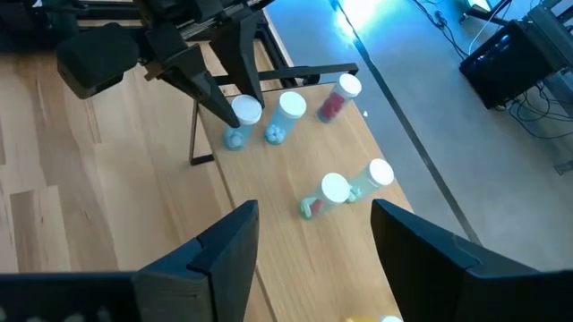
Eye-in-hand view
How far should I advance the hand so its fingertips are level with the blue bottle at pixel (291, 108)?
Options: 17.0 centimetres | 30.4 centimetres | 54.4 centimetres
17.0 centimetres
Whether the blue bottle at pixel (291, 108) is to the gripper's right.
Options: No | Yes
No
